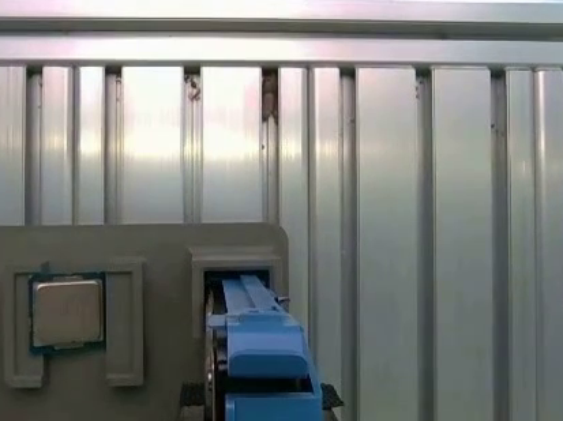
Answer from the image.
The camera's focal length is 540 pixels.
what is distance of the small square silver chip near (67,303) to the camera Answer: 25.3 cm.
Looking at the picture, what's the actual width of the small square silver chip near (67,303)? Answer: 3.1 cm.
